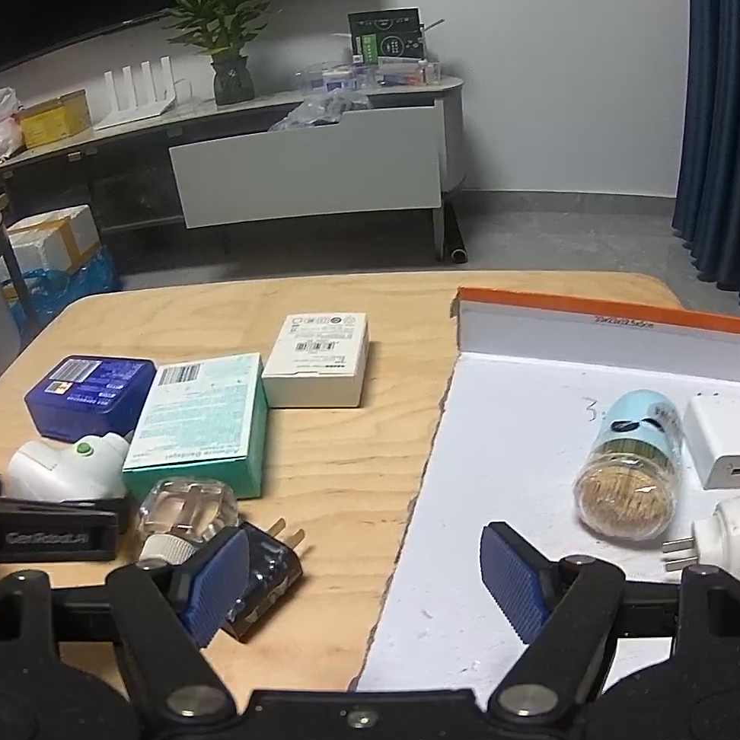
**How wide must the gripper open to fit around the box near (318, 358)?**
Maybe 2.5in.

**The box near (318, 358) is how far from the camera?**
Depth: 14.1in.

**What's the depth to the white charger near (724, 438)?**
It's roughly 10.2in from the lens.

